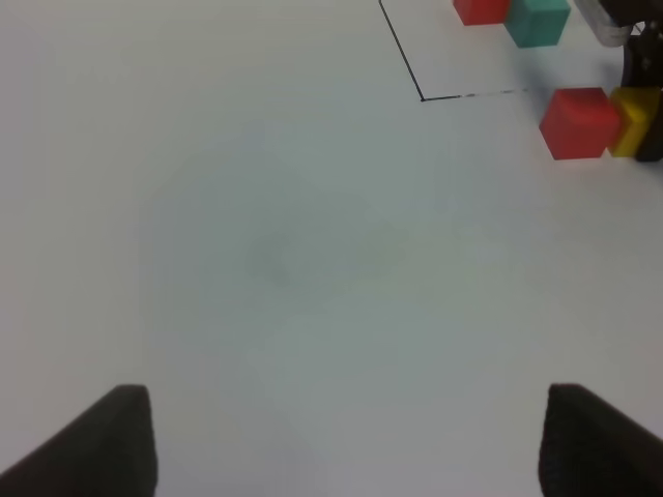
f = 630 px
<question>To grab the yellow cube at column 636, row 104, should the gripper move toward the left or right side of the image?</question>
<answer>Right</answer>
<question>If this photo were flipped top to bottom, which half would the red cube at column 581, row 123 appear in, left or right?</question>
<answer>Right</answer>
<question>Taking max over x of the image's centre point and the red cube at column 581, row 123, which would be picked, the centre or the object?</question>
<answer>The object</answer>
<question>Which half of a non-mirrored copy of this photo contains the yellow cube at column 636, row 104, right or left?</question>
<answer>Right</answer>
